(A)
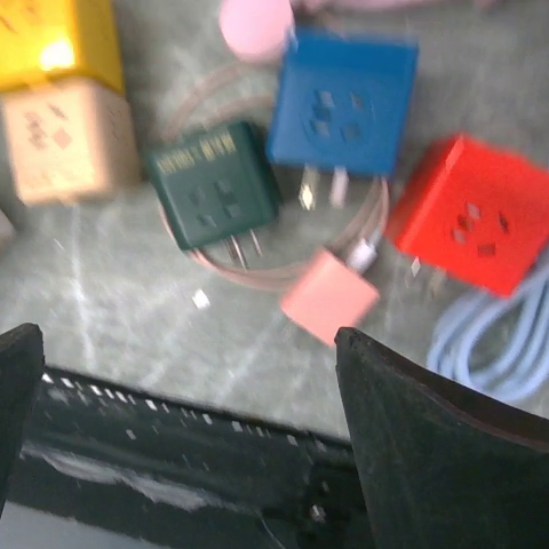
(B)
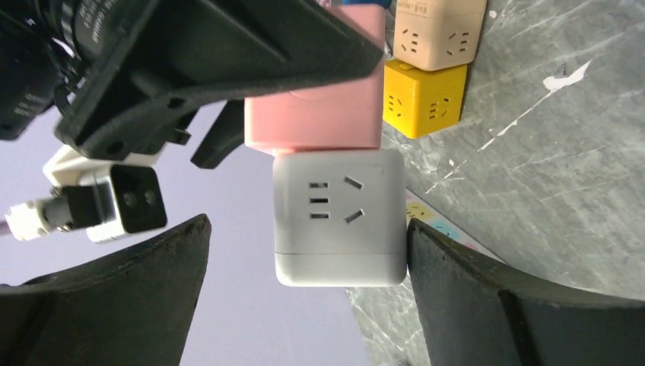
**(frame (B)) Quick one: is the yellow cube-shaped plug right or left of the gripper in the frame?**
Right.

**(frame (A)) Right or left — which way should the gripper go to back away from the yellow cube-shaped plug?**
Right.

